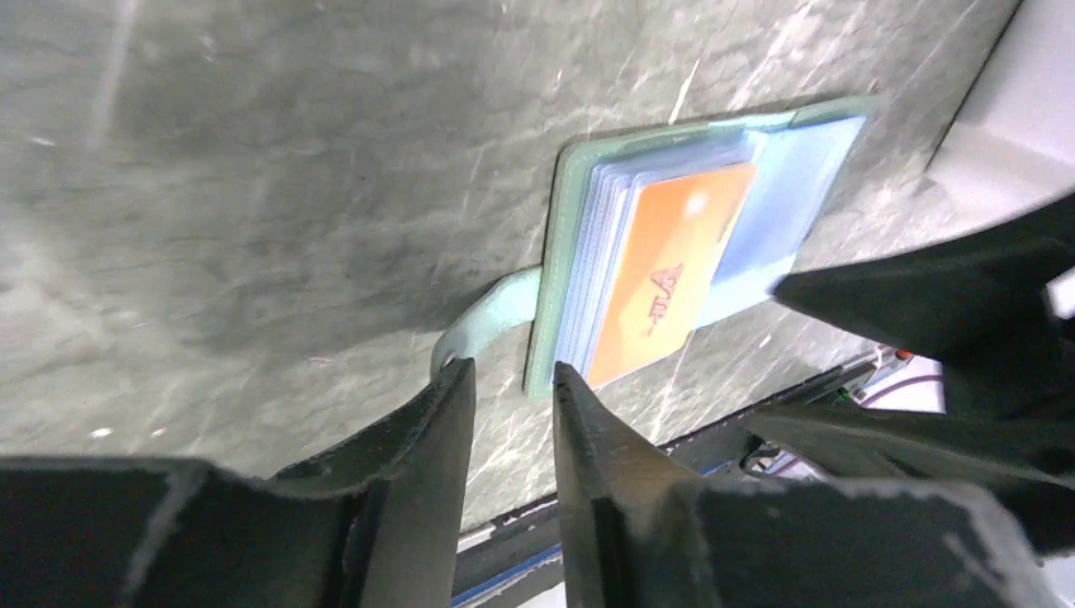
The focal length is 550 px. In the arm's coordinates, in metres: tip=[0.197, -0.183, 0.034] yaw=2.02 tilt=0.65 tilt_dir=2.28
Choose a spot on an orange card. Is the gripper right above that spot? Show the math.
Orange card: at (688, 205)
Spot straight below the gripper: (462, 316)
Offset right in the picture ≈ 0.072 m
Offset up in the picture ≈ 0.023 m
Picture right, in the arm's axes = (cos(yaw), sin(yaw)) = (cos(2.02), sin(2.02)) = (-0.434, 0.901)
Picture up, in the arm's axes = (-sin(yaw), cos(yaw)) = (-0.901, -0.434)
Move = offset right * picture right + offset up * picture up = 0.072 * (-0.434, 0.901) + 0.023 * (-0.901, -0.434) = (-0.052, 0.055) m
New position = tip + move = (0.197, -0.183) + (-0.052, 0.055) = (0.145, -0.128) m
Length of the move = sqrt((-0.052)^2 + 0.055^2) = 0.076 m
Lined up (within 0.02 m)? 0.076 >= 0.02, so no
